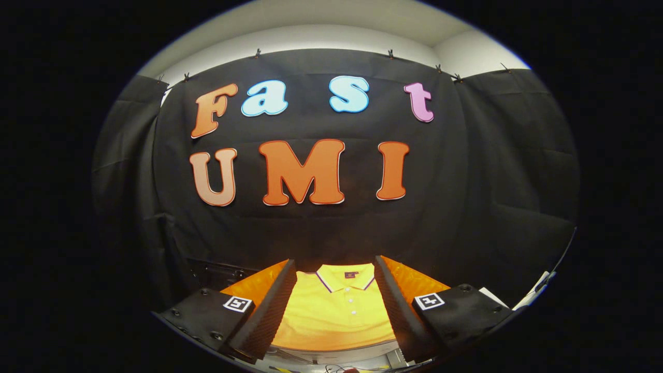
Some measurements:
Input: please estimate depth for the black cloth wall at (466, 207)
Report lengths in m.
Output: 0.892
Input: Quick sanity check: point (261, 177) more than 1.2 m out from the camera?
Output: Nope
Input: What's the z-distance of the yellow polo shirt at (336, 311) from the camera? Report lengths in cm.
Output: 28.0
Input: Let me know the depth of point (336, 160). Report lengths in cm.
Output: 71.7
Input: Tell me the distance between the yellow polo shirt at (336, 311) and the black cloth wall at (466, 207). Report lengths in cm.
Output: 107.7
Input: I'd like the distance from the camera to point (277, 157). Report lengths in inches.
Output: 26.7
